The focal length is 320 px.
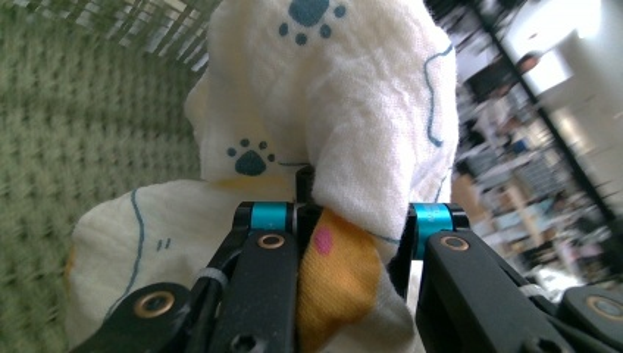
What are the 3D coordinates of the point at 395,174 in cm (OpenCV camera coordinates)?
(1.9, -0.1, 7.4)

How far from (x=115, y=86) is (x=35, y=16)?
6.3 centimetres

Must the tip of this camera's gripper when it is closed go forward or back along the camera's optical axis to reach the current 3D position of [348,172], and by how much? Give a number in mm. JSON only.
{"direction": "back", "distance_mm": 38}

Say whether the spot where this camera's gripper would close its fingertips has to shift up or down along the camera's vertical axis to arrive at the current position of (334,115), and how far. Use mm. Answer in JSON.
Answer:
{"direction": "up", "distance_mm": 23}

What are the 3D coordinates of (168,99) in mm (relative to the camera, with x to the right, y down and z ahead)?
(-129, -70, 287)

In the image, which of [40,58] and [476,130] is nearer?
[40,58]

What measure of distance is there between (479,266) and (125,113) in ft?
0.872

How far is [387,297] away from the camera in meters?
0.071

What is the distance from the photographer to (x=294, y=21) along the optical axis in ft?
0.288

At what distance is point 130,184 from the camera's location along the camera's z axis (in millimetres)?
225

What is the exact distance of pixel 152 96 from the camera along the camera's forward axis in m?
0.274

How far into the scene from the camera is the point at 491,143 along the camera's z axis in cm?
349.1

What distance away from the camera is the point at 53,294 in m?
0.167

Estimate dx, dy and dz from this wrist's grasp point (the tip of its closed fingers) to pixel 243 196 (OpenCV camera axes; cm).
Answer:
(-3.6, 0.0, 0.8)

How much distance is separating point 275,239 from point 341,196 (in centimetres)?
1.8

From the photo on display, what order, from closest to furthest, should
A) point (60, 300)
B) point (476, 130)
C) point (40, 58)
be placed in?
1. point (60, 300)
2. point (40, 58)
3. point (476, 130)

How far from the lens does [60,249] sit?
0.584 ft

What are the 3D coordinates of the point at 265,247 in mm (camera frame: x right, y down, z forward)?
(-10, 15, 69)

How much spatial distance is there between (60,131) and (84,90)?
0.137ft

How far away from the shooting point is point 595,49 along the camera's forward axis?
3.590m

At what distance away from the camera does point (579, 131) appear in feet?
12.704

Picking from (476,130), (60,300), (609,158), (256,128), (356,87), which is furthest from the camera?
(609,158)

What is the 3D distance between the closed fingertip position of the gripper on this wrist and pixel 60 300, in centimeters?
16.4

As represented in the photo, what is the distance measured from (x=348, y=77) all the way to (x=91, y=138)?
0.212 metres

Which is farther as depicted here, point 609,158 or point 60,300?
point 609,158

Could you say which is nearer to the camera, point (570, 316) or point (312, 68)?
point (570, 316)
